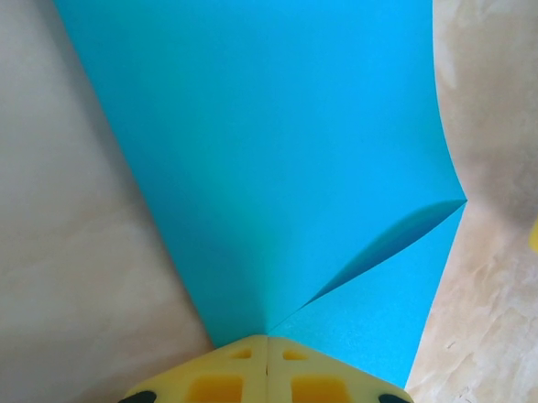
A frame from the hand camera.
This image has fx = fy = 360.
In the wrist camera view, aligning the jaws with the paper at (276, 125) takes a move of 0 cm right and 6 cm up.
